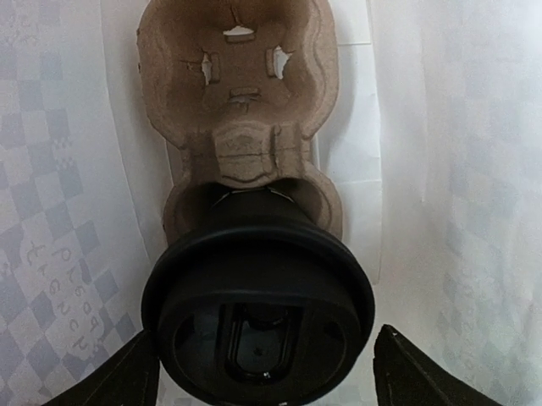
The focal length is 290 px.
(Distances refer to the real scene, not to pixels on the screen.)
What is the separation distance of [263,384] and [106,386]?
0.06 m

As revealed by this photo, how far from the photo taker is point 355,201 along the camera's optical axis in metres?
0.20

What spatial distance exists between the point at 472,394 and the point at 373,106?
0.589 ft

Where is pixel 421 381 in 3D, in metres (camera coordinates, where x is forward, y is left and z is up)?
(0.061, -0.043, -0.049)

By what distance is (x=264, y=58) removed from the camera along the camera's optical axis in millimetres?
174

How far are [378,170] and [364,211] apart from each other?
3.2 cm

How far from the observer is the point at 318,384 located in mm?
97

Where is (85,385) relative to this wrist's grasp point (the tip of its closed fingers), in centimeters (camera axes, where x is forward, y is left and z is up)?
(-3.8, 4.8, 0.4)

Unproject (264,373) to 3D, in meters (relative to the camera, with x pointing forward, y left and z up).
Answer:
(0.096, 0.000, -0.064)

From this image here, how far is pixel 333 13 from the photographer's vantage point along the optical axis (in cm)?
16.6

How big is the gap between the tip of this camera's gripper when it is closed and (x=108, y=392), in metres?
0.06

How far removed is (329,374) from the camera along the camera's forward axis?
0.313ft

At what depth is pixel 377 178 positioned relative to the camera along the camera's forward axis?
0.657ft

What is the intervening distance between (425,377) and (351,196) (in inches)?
6.09

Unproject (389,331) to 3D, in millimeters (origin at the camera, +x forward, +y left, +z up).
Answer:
(87, -43, -45)

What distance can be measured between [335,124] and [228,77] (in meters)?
0.08

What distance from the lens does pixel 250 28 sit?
16.8 cm

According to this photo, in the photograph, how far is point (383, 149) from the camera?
0.621ft

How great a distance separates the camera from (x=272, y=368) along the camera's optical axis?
95mm

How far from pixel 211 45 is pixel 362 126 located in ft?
0.38

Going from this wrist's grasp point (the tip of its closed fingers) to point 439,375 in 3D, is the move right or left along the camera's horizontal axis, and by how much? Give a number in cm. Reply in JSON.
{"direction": "right", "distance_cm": 4.6}
